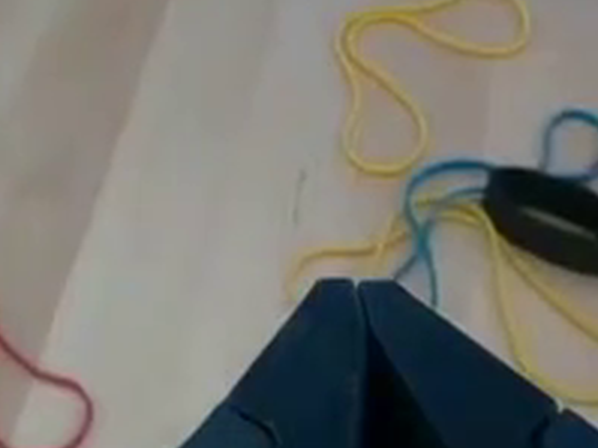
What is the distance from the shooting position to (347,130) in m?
0.383

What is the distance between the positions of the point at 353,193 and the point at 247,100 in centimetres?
6.1

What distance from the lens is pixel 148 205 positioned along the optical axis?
364 millimetres

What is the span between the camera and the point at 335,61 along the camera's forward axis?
403 millimetres

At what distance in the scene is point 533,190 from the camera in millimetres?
352

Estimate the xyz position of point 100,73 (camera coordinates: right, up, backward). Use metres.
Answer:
(-0.083, 0.063, -0.398)

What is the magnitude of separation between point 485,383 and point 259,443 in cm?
2.1

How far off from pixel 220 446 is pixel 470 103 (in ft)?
1.112

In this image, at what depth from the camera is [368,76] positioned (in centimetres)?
39.9

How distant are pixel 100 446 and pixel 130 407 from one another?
0.052 feet

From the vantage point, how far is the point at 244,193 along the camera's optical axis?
36.7 centimetres

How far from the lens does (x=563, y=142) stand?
1.259 feet

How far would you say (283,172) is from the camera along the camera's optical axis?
373 mm

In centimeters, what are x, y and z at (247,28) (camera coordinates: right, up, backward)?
(-2.3, 8.4, -41.1)

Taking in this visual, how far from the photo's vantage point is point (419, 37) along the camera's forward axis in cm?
41.1

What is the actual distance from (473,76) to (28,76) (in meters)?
0.184

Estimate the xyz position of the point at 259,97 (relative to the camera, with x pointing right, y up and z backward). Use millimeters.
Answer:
(-17, 52, -392)
